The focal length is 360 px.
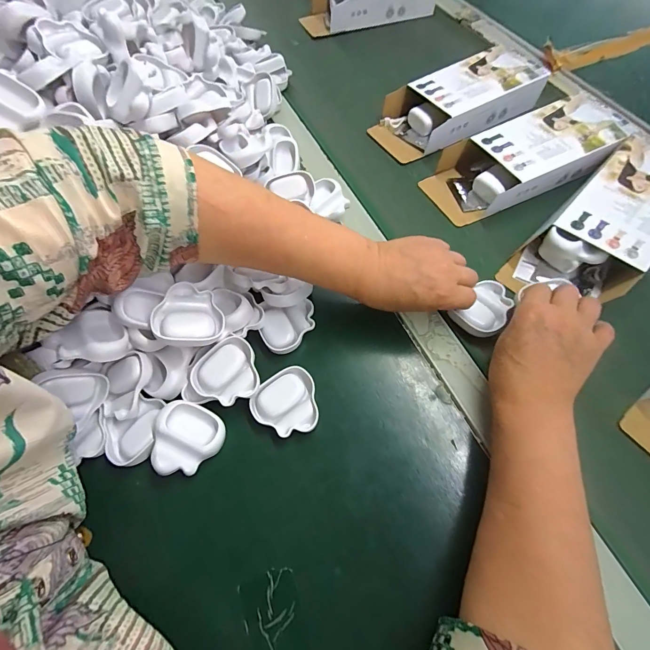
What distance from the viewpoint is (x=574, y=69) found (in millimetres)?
583

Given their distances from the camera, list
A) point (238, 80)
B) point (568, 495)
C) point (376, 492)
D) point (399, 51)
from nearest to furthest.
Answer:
point (568, 495) → point (376, 492) → point (238, 80) → point (399, 51)

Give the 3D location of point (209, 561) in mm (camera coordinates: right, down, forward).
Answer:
(-94, 193, 293)

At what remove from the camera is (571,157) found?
1.393ft

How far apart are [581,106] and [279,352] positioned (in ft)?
1.624

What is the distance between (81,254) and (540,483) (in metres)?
0.348

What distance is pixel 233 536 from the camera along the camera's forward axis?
0.304 metres

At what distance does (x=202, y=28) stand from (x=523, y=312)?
530 millimetres

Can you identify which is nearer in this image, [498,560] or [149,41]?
[498,560]

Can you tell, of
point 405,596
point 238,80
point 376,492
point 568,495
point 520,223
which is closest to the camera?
point 568,495

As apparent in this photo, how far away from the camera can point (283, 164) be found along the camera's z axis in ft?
1.598

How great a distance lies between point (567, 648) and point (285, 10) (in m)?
1.019

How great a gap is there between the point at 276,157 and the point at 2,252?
0.361 meters

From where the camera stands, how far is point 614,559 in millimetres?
275

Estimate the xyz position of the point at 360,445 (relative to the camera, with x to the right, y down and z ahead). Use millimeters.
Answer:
(32, 110, 331)

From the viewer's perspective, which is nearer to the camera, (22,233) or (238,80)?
(22,233)

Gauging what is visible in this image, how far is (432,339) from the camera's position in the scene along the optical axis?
1.234ft

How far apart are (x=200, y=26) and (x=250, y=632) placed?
2.182 feet

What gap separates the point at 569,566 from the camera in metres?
0.224

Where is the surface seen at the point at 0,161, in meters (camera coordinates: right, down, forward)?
(-0.189, -0.095, 0.210)

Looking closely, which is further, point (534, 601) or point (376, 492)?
point (376, 492)

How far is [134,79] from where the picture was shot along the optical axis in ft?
1.197

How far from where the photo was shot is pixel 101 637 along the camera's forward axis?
0.207 m
